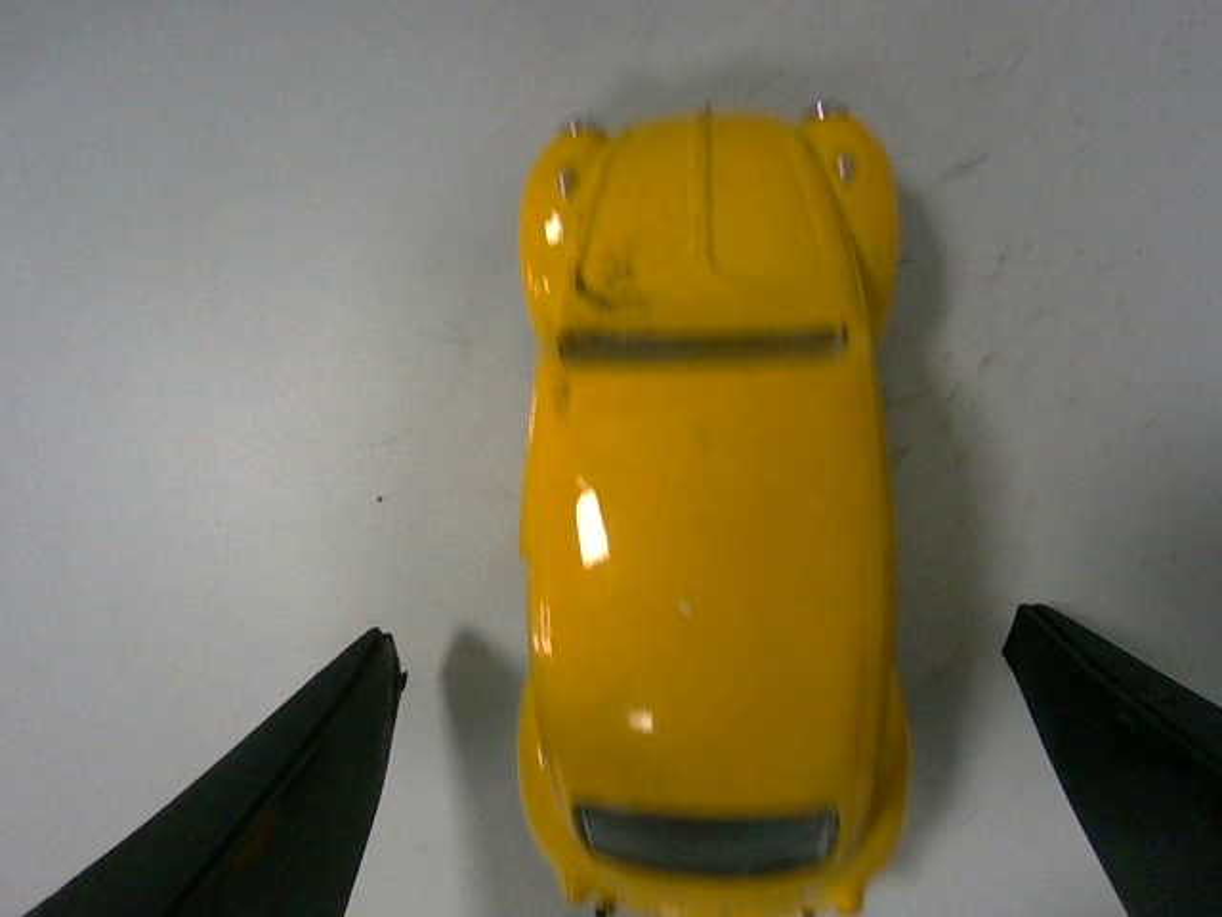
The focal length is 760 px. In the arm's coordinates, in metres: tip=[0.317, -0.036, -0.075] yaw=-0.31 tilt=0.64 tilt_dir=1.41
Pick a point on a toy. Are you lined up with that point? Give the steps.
Toy: at (715, 725)
Spot straight below the gripper: (671, 638)
Offset right in the image ≈ 0.005 m
Offset up in the image ≈ -0.006 m
Image right, in the arm's axes = (cos(yaw), sin(yaw)) = (cos(-0.31), sin(-0.31)) = (0.952, -0.305)
Image up, in the arm's axes = (-sin(yaw), cos(yaw)) = (0.305, 0.952)
Move = offset right × image right + offset up × image up = 0.005 × (0.952, -0.305) + (-0.006) × (0.305, 0.952) = (0.003, -0.007) m
Target = tip + move = (0.317, -0.036) + (0.003, -0.007) = (0.320, -0.043) m
Distance to move = √(0.003² + (-0.007)²) = 0.008 m
Lined up (within 0.02 m)? 0.008 < 0.02, so yes
